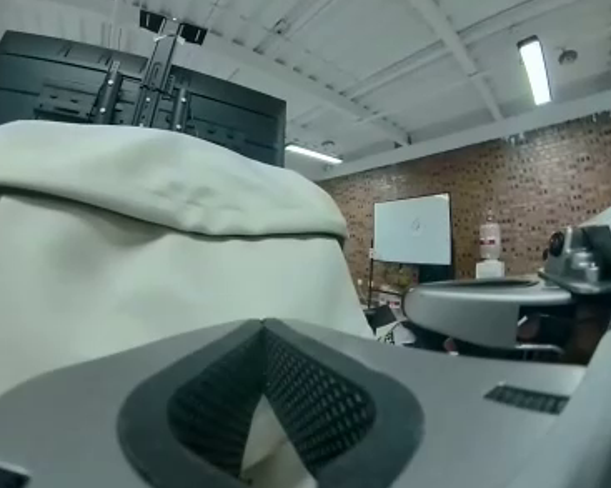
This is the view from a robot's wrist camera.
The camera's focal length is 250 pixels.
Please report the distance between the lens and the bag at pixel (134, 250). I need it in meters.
0.118 meters
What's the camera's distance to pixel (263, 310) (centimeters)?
14.6 centimeters
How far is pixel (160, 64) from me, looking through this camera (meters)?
0.592 meters
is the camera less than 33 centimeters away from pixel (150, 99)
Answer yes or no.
no
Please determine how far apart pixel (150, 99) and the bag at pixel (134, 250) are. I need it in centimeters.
74.6 centimeters
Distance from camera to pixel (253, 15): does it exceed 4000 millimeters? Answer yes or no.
no
